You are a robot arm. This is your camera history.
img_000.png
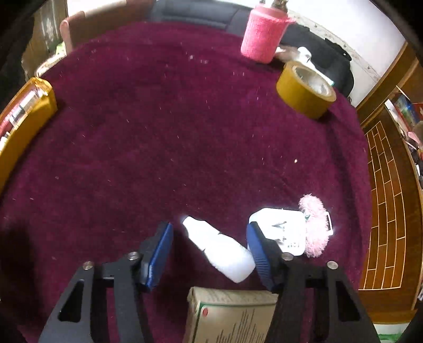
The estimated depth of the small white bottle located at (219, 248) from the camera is 110 mm.
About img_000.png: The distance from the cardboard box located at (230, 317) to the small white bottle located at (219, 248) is 51 mm.
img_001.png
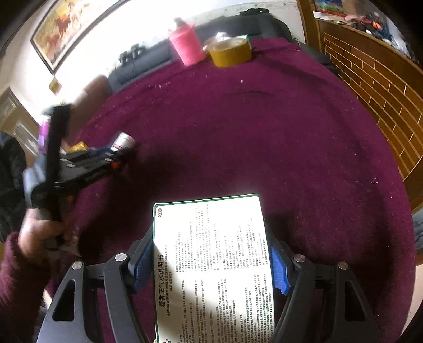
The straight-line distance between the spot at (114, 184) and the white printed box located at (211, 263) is 223 mm.
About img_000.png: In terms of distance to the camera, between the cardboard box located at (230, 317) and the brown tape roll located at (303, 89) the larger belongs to the brown tape roll.
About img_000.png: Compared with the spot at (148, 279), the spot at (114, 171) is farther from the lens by 78 mm.
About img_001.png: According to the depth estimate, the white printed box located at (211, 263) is 79 mm from the camera.
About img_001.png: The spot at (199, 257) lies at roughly 82 mm from the camera.
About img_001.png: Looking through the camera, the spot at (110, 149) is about 236 mm away.
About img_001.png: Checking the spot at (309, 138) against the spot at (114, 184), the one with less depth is the spot at (309, 138).
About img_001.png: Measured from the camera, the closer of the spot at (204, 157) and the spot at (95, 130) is the spot at (204, 157).
